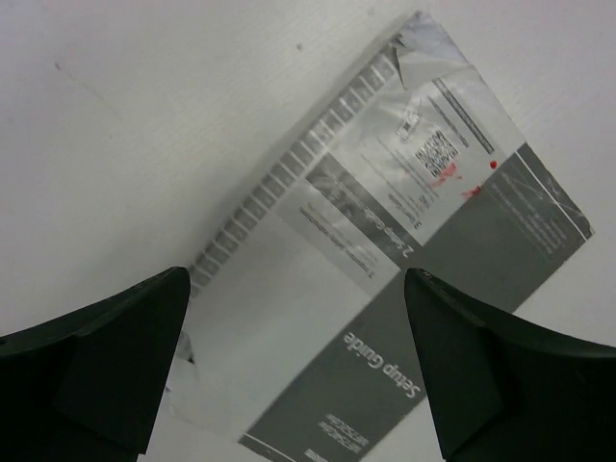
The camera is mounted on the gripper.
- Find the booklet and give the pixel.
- column 384, row 288
